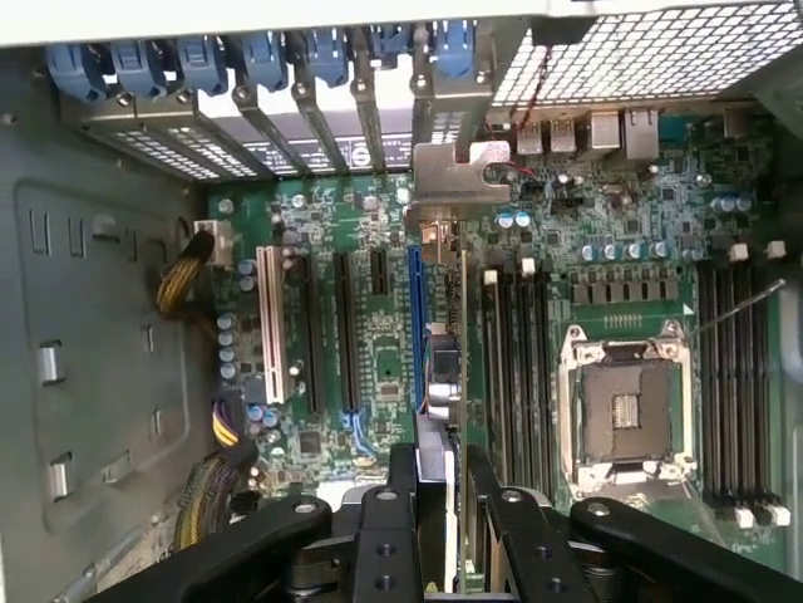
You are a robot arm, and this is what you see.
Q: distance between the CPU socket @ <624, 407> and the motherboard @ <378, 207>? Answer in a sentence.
The distance from the CPU socket @ <624, 407> to the motherboard @ <378, 207> is 7.1 inches.
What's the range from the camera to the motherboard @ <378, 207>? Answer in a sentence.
Measured from the camera, the motherboard @ <378, 207> is 10.9 inches away.
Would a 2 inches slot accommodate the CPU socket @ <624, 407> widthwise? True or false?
false
